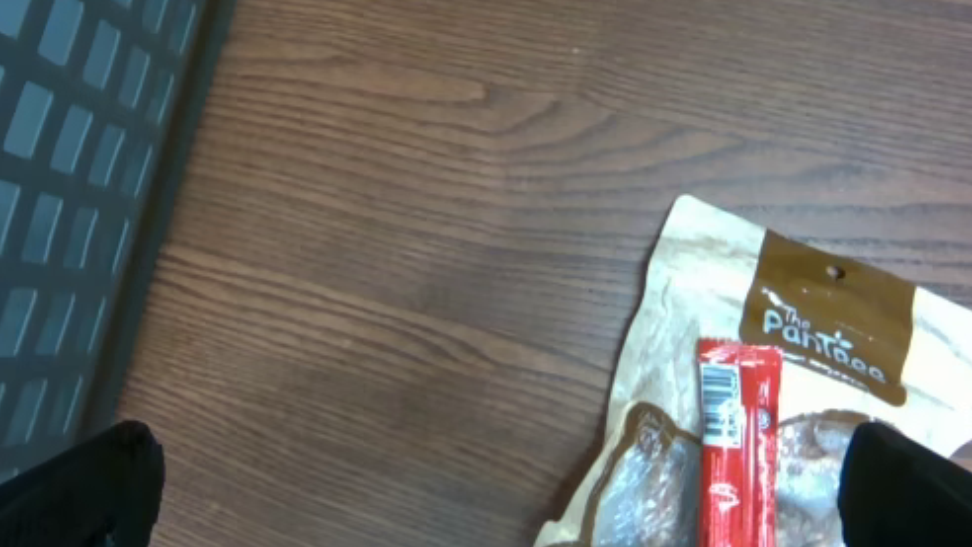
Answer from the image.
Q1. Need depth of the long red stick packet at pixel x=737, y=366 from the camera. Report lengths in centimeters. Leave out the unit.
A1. 26.4

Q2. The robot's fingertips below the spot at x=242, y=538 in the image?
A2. no

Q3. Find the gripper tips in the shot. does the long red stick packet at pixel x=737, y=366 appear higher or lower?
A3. higher

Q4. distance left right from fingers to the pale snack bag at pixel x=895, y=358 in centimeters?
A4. 17.1 right

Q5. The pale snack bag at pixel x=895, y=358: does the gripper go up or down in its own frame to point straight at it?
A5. down

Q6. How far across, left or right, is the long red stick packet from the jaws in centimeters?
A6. 10.2 right

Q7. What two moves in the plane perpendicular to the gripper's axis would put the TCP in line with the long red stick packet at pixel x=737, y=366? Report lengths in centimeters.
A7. 10.2 right, 9.3 down

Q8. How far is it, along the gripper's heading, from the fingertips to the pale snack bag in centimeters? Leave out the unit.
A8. 14.7

